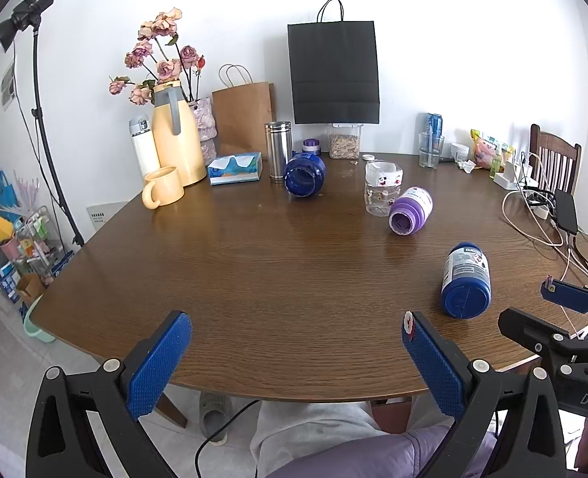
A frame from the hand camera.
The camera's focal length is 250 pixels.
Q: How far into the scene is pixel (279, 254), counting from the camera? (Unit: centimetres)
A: 37
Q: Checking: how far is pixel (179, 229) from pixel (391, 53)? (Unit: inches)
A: 32
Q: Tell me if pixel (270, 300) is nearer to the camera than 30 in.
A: yes
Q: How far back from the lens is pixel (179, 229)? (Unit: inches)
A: 18
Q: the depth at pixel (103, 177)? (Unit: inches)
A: 37
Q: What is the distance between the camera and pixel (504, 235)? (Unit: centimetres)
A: 36
